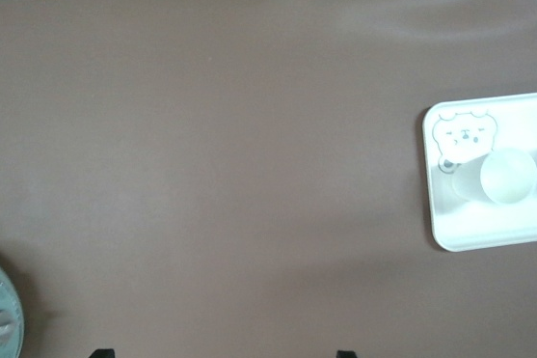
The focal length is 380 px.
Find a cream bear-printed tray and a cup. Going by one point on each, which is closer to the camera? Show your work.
Cream bear-printed tray: at (463, 130), depth ≈ 56.0 cm
Cup: at (501, 177), depth ≈ 48.0 cm
Comparison: 48.0 < 56.0
Answer: cup
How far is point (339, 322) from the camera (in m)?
0.563
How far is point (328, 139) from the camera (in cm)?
55.1
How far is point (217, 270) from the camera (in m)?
0.549
